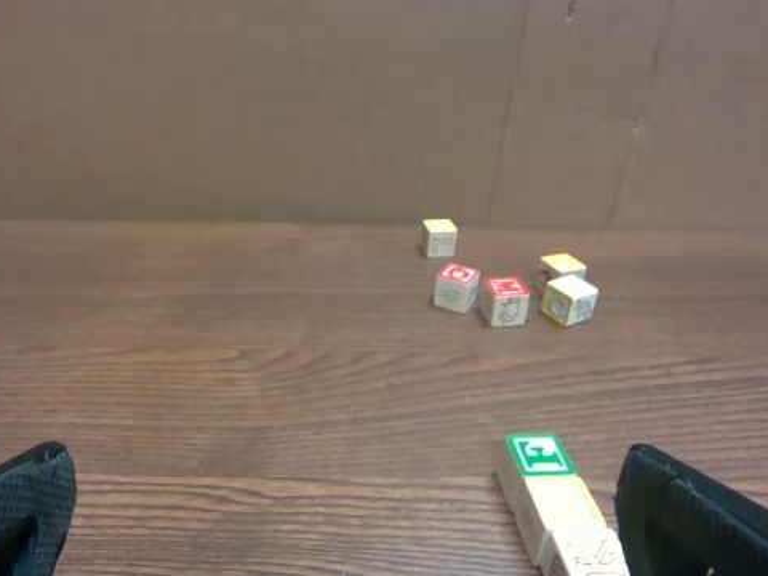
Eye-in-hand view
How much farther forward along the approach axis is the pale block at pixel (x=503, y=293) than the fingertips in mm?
308

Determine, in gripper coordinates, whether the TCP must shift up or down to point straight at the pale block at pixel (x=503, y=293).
down

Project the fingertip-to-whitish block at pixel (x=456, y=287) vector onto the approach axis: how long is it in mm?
330

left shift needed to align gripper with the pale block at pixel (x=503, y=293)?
No.

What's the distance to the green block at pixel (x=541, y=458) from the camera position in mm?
275

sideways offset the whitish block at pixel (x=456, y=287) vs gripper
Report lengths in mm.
99 right

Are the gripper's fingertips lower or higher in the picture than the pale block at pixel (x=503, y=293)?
Lower.

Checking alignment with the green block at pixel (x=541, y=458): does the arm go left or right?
right

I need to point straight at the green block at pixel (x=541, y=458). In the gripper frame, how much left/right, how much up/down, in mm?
107 right, 129 down

